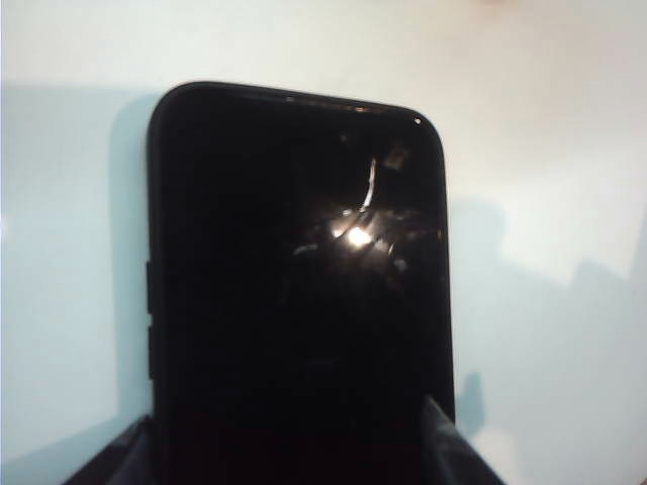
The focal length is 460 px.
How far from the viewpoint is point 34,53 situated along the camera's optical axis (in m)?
0.096

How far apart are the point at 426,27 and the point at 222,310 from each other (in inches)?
4.25

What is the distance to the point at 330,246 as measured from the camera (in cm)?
11.4

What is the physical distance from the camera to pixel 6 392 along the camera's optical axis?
93 mm

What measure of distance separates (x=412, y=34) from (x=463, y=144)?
0.124ft

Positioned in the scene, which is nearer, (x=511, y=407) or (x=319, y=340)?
(x=319, y=340)

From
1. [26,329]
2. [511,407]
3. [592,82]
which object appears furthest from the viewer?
[592,82]

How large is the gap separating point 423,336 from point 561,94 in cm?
11.4

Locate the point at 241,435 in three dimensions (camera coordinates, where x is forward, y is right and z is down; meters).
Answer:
(0.101, -0.020, 0.042)

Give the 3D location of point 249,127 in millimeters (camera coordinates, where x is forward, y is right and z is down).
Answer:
(105, -19, -27)

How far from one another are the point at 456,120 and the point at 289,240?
7.6 cm

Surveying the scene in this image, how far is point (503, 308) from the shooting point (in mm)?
158

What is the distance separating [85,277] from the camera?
100mm

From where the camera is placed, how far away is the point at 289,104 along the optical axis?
0.362 feet

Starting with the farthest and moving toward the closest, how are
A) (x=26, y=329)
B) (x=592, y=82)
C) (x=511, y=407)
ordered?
1. (x=592, y=82)
2. (x=511, y=407)
3. (x=26, y=329)

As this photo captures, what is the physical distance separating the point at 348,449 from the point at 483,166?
0.327 feet

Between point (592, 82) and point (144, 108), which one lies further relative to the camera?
point (592, 82)

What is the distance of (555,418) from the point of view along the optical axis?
0.555 feet

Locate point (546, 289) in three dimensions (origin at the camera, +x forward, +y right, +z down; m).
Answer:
(0.168, 0.078, 0.017)

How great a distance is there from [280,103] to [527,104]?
0.332 ft

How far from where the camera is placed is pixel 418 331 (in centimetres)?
12.5

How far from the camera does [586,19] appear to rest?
18.3 centimetres
